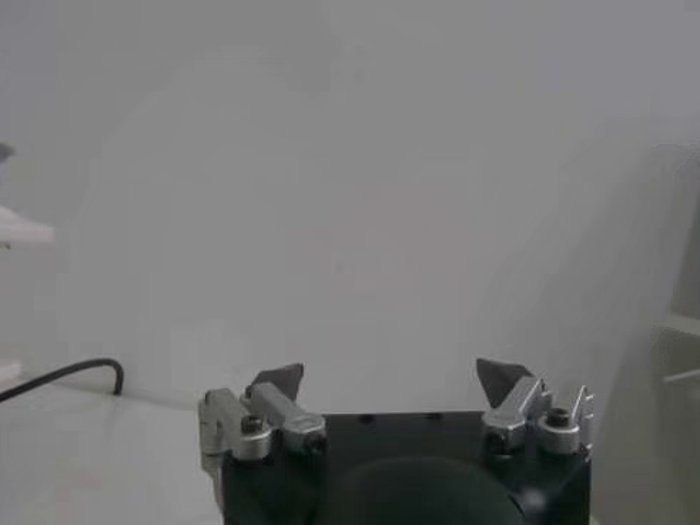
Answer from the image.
Operator: Could you estimate how far the spot at column 77, row 244 is from the camera?
Robot: 19.5 inches
Operator: What depth would a depth sensor at the camera report for the spot at column 22, row 327?
Robot: 19.4 inches
Operator: Let me check the distance from the spot at column 451, row 400 to the spot at column 519, row 90.
Robot: 14.6 inches
Operator: Determine the distance from the spot at column 407, row 49 to the spot at column 22, row 327.
Robot: 19.5 inches
Operator: Please tell me the depth of the spot at column 358, row 248 as seen from the camera.
Robot: 20.7 inches
Operator: What distance is the spot at column 407, row 49 from the camera at?
Robot: 20.2 inches
Operator: Estimate the camera's range to the spot at column 519, row 181.
Robot: 21.4 inches
Operator: What's the z-distance of the spot at column 519, row 90 from the camera?
Robot: 21.1 inches
